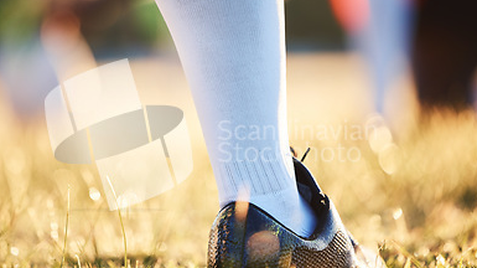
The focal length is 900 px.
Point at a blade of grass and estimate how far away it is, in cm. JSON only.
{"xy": [66, 231], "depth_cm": 94.3}
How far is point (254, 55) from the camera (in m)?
0.925
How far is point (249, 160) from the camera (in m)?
0.938
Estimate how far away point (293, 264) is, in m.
0.941
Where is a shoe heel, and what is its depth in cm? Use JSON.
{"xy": [228, 242], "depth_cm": 93.0}
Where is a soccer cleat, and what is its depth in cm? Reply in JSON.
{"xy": [286, 248], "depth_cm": 93.7}
